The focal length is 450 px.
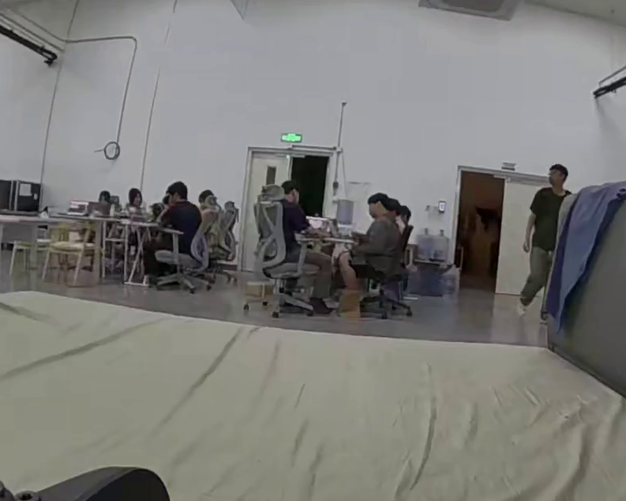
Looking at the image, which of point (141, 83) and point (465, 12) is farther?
point (141, 83)

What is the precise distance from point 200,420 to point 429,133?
7050mm

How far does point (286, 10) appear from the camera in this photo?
7.338 metres

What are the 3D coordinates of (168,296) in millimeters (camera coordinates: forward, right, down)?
(4681, -1552, 477)

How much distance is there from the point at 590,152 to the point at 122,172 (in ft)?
27.507

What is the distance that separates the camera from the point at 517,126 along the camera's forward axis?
6839mm

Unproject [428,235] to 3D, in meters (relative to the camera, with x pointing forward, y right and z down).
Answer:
(6.866, 1.797, -0.232)

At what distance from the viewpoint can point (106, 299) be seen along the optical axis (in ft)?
13.870

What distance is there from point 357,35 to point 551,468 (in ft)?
25.461

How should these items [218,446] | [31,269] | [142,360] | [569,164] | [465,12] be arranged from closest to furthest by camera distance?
[218,446] → [142,360] → [31,269] → [465,12] → [569,164]

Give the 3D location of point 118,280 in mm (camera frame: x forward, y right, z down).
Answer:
(5402, -2461, 365)

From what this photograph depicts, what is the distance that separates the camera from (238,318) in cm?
398.8

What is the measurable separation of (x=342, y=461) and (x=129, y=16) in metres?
9.429

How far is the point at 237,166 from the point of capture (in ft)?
24.718

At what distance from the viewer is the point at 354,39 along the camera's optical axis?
23.564 ft

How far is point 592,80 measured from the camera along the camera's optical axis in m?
6.574

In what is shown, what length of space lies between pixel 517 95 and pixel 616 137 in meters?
2.029

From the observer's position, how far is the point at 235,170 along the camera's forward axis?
7540 millimetres

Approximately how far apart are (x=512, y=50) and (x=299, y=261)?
5.647 m

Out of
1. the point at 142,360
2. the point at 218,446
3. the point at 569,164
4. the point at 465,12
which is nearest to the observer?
the point at 218,446

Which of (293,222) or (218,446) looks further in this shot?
(293,222)

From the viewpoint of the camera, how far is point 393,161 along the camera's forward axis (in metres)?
7.174
